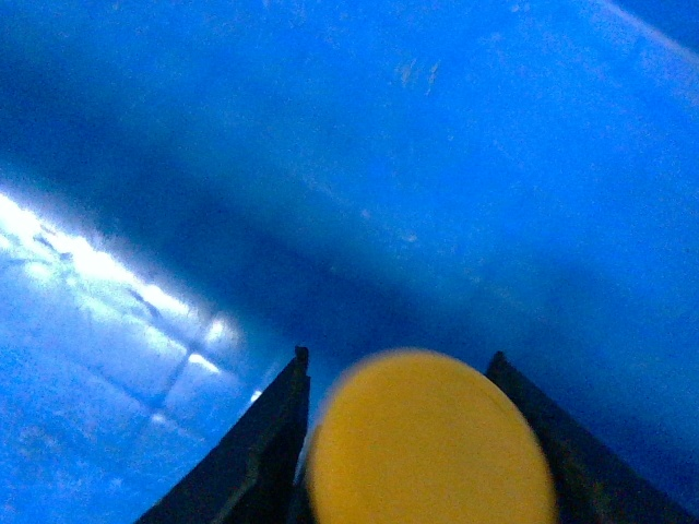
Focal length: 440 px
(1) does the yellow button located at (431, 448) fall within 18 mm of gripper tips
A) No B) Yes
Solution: A
